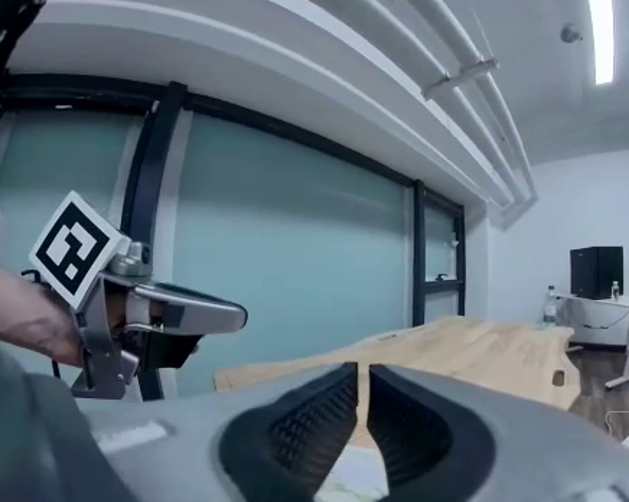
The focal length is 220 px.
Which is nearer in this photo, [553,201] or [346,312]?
[346,312]

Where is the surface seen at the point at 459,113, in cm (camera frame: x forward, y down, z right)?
(105.7, -89.9, 87.6)

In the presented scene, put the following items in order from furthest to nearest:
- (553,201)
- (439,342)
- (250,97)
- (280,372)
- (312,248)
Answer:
(553,201), (312,248), (250,97), (439,342), (280,372)

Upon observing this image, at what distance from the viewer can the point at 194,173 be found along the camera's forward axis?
3.091ft

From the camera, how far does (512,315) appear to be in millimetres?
2274

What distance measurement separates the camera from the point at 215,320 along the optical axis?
19.0cm

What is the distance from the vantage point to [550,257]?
6.329 feet

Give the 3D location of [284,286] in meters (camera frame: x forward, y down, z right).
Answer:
(1.140, 0.183, -0.156)

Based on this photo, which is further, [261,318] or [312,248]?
[312,248]

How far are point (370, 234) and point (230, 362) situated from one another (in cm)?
114.4

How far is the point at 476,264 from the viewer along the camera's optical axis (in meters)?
2.044

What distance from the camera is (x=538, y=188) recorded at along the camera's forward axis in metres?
2.112

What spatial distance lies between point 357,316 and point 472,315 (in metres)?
1.671

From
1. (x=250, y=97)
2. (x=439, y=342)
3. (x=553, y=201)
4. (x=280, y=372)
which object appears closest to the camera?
(x=280, y=372)

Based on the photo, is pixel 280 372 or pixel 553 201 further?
pixel 553 201

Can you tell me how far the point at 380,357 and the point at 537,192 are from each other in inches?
132.03

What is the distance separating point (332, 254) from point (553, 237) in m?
3.217

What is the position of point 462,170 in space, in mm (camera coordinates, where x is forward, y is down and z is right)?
(1682, -778, 1355)

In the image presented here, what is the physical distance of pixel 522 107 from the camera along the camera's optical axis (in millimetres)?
1990

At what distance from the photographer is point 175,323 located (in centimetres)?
16.8

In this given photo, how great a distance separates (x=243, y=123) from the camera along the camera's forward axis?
1021 mm

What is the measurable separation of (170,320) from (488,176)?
8.692ft

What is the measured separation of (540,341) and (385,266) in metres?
1.092
